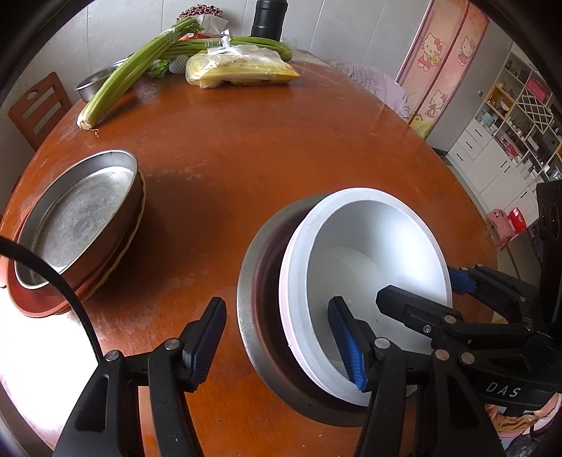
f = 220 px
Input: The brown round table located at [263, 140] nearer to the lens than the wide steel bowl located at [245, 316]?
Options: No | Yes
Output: No
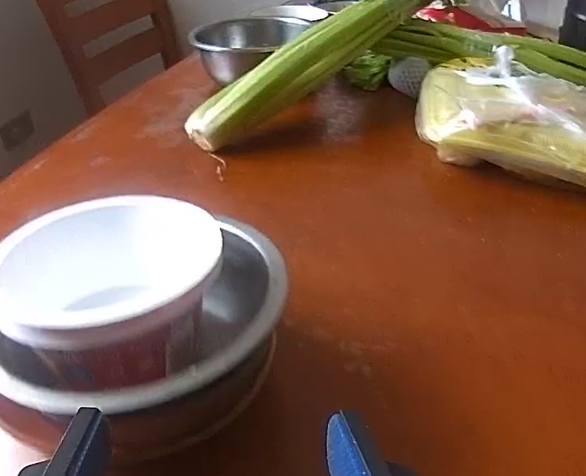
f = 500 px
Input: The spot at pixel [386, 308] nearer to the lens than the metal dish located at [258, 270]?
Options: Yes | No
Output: No
